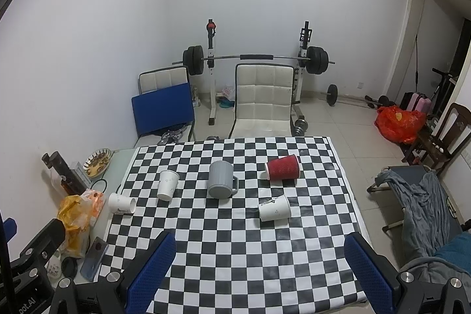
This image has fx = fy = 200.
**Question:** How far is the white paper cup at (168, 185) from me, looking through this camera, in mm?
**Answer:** I'd estimate 625 mm.

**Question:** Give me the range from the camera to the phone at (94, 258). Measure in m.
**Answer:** About 0.468 m.

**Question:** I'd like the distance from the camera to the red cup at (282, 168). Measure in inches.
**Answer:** It's roughly 26.7 in from the lens.

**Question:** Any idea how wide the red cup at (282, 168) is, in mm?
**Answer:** Somewhere near 79 mm.

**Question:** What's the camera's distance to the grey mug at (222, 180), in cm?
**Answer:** Estimated at 62.1 cm.

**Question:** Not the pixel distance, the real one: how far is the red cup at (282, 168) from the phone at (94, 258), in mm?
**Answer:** Around 735 mm, point to point.

